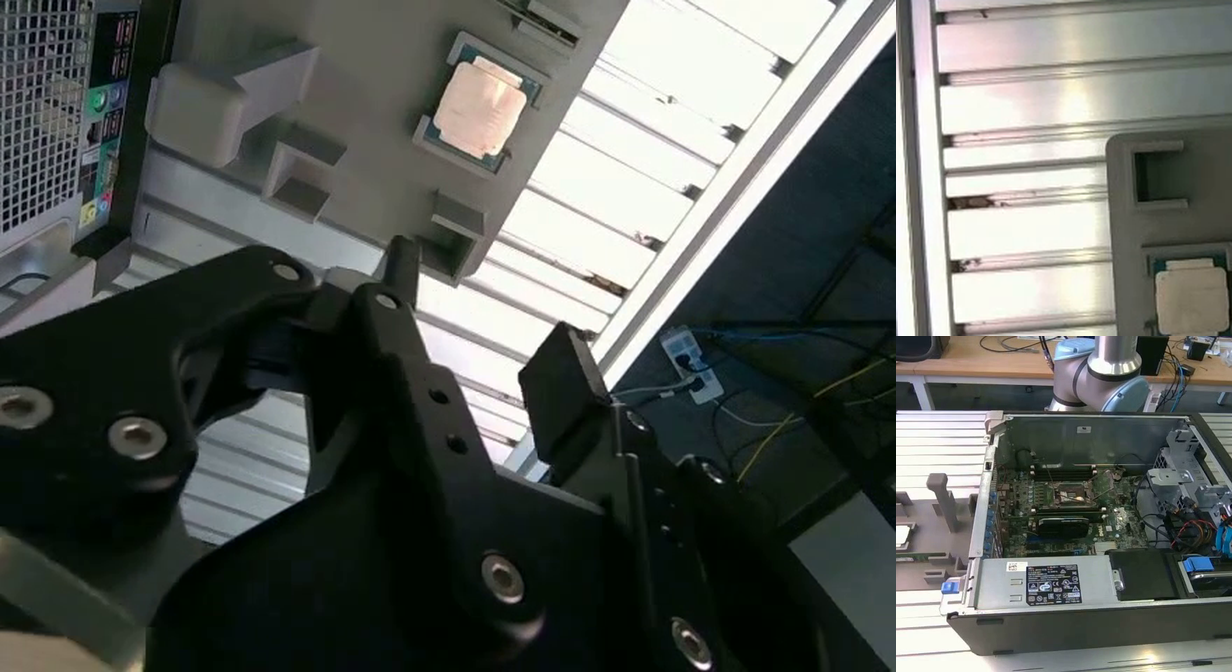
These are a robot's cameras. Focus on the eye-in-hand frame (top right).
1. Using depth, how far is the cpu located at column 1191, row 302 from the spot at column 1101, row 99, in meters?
0.138 meters
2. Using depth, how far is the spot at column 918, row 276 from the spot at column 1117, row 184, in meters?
0.139 meters
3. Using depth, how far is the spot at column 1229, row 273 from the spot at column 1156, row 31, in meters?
0.160 meters
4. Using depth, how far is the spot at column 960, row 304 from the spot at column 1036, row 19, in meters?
0.186 meters
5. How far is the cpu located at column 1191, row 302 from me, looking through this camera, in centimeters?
34.2 centimeters
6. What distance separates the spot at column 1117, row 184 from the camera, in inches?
14.3 inches
